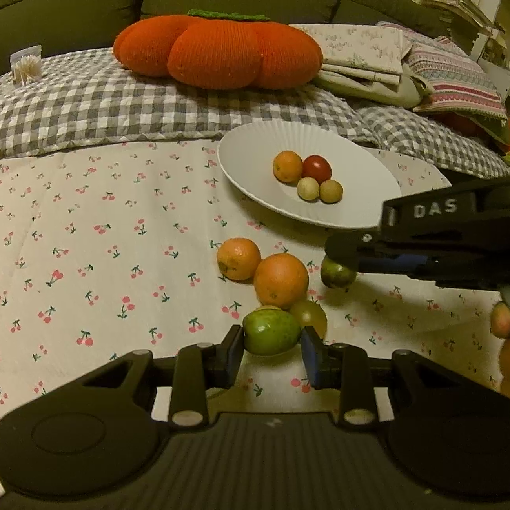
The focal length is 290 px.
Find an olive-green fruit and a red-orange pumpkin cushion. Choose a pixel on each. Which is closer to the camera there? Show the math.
Olive-green fruit: at (310, 314), depth ≈ 20.2 cm
Red-orange pumpkin cushion: at (218, 49), depth ≈ 29.9 cm
Compare the depths: 20.2 < 29.9
Closer: olive-green fruit
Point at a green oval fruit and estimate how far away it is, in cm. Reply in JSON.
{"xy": [271, 332], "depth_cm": 14.9}
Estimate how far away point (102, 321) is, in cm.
18.6
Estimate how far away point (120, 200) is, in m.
0.264
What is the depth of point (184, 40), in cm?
28.7
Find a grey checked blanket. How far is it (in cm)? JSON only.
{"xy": [81, 106], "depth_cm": 29.3}
